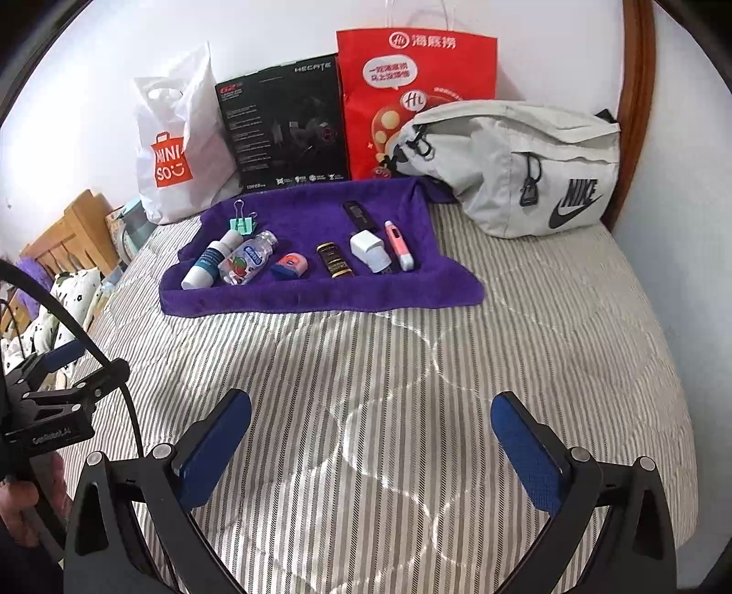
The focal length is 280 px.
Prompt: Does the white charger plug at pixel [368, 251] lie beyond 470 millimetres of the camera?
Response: No.

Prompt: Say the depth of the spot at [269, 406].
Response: 230 millimetres.

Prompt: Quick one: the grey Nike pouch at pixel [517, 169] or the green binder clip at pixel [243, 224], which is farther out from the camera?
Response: The green binder clip.

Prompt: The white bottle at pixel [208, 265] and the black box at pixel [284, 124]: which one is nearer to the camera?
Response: The white bottle.

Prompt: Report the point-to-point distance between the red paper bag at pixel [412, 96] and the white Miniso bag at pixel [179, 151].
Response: 377 millimetres.

